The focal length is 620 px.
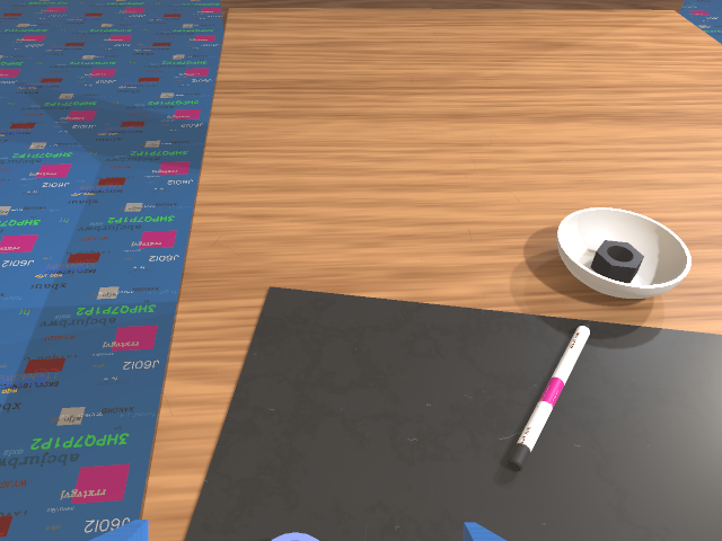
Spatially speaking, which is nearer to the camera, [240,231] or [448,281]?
[448,281]

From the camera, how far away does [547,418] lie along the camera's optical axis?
392 mm

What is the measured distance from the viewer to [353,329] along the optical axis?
44.3 centimetres

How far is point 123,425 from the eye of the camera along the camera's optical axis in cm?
110.7

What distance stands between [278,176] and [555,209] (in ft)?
0.85

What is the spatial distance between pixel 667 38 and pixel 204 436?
883 mm

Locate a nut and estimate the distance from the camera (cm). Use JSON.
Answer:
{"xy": [621, 255], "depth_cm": 50.2}

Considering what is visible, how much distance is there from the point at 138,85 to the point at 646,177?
192.8 cm

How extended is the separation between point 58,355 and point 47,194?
594mm

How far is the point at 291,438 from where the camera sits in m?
0.37

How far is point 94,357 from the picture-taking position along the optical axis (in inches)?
48.09

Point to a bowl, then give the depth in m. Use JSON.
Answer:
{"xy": [633, 231], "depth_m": 0.520}

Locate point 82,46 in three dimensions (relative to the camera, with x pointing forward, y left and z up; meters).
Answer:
(2.373, 1.058, 0.852)

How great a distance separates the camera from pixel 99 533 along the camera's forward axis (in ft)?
3.15

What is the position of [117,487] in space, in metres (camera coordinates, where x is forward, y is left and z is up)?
(1.017, 0.397, -0.354)

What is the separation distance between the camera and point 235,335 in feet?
1.44

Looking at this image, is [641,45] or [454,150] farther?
[641,45]

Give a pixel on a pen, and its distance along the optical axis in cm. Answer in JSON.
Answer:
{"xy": [548, 399], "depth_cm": 39.1}

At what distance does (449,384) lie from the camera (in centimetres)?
40.9

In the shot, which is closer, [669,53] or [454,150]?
[454,150]
